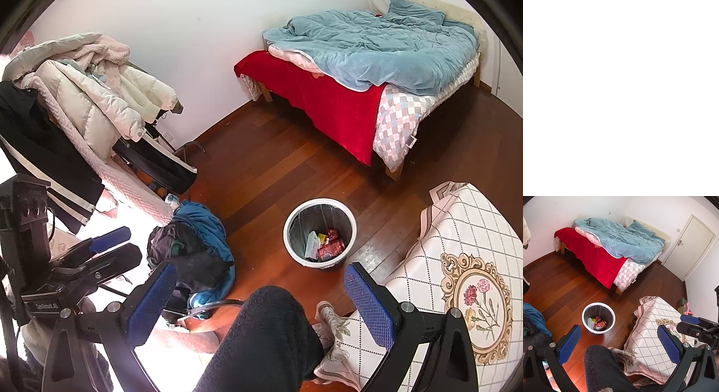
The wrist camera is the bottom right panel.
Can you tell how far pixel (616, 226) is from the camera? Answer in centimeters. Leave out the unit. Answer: 171.3
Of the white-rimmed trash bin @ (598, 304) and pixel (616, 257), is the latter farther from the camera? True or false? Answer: true
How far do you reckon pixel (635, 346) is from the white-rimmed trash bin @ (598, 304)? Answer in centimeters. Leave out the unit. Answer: 42.8
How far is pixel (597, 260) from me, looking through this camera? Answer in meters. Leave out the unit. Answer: 1.000
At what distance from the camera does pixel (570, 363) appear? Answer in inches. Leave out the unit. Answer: 21.1
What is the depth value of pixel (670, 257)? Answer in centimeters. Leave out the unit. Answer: 234.8
